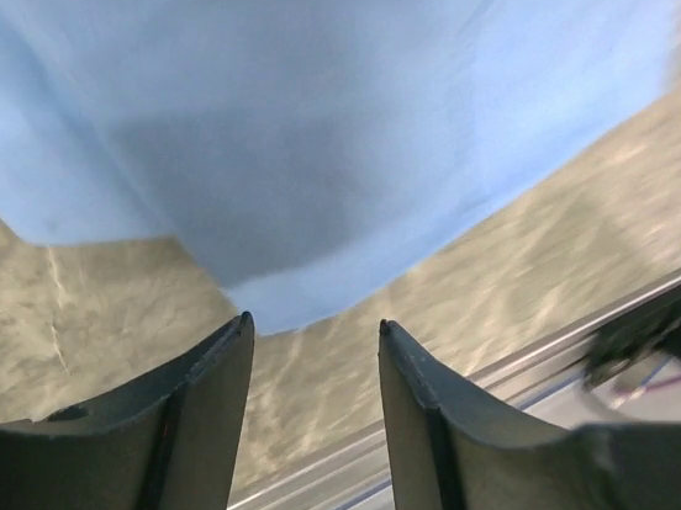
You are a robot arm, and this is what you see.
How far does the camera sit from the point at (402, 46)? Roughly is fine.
0.16 m.

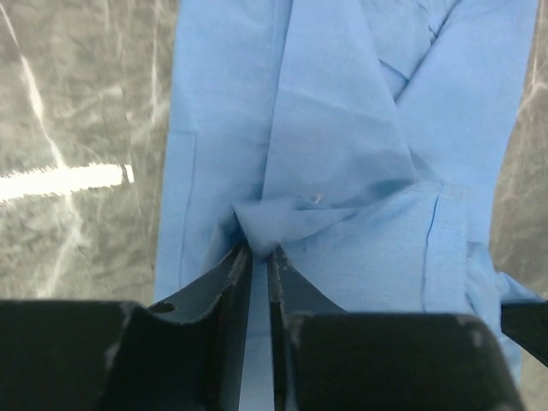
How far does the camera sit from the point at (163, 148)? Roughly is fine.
0.20 m.

